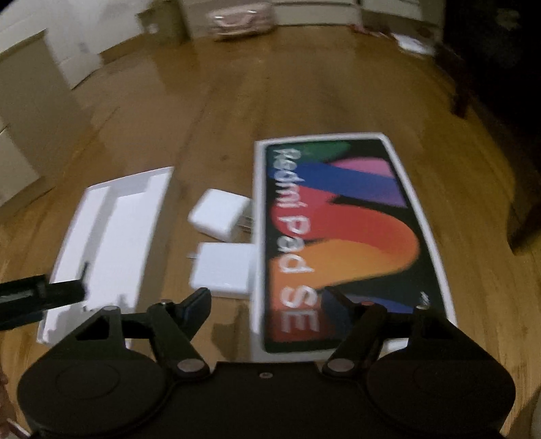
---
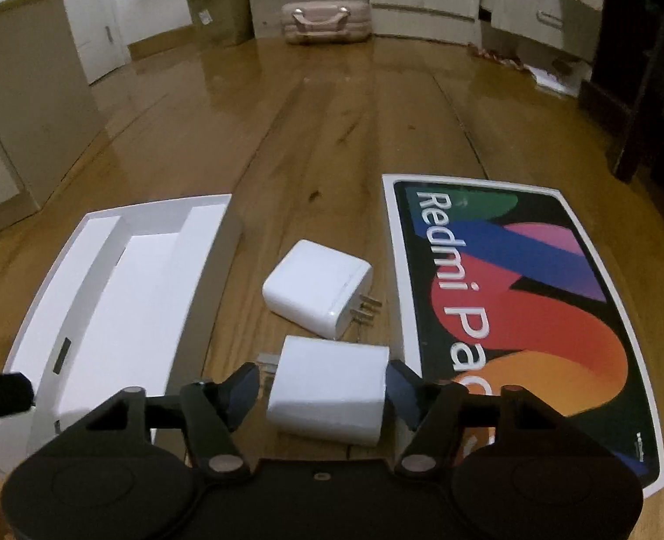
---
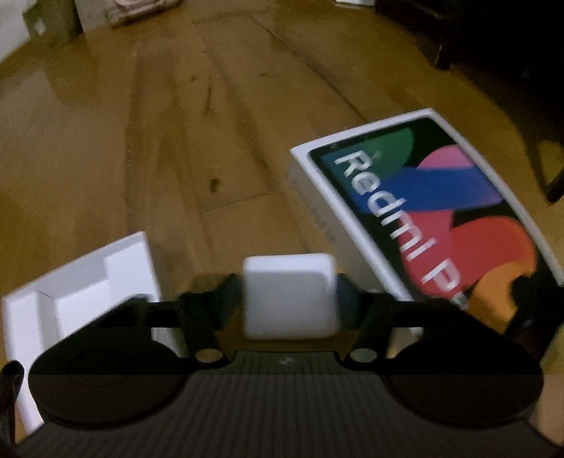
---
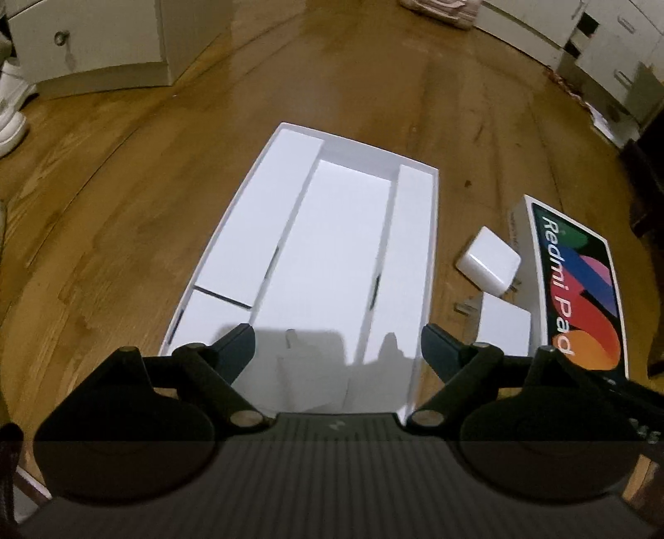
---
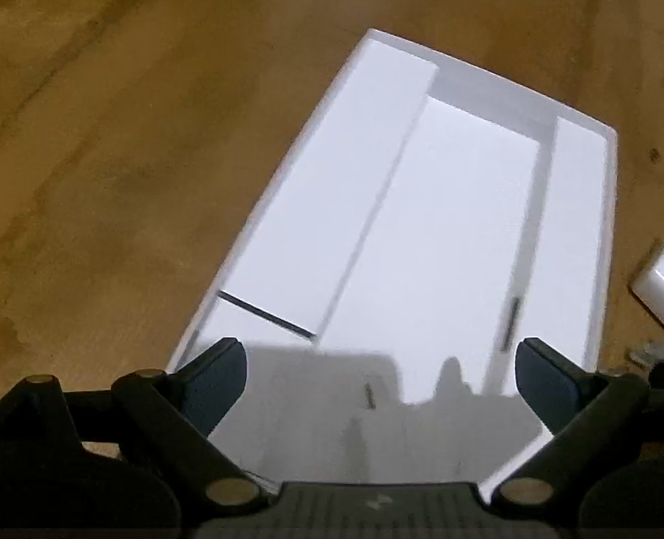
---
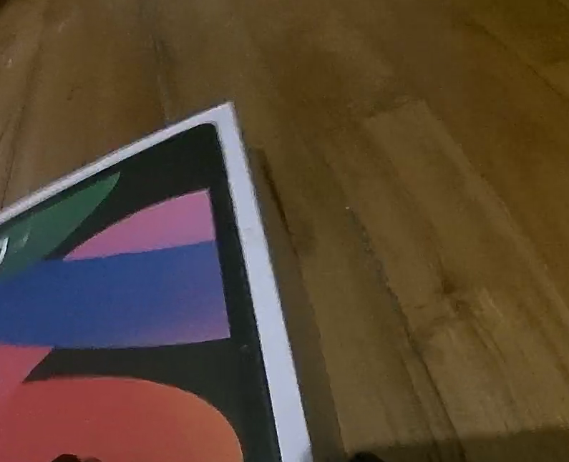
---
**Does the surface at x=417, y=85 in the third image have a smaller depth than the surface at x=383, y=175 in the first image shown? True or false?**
false

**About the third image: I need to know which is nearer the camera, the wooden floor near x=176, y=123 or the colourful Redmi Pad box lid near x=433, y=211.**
colourful Redmi Pad box lid

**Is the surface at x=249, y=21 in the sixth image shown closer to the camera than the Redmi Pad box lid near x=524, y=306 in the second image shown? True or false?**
false

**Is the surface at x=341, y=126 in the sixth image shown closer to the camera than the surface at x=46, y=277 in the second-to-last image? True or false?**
false

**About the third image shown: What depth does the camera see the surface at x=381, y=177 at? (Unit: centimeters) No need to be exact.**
19

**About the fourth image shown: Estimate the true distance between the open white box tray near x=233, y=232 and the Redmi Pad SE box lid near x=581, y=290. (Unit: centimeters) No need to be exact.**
36

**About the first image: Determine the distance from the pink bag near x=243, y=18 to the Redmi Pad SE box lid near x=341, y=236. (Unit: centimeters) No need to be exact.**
102

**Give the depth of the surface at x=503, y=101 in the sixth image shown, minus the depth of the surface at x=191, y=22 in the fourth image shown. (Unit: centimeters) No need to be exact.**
-8

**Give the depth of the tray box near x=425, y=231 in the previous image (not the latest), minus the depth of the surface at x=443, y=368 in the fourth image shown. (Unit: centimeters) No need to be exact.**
15

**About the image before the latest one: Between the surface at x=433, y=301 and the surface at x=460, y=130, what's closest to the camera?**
surface at x=433, y=301

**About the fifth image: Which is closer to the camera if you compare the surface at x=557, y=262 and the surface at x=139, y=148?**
surface at x=557, y=262

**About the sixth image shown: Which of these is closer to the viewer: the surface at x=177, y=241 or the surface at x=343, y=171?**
surface at x=177, y=241

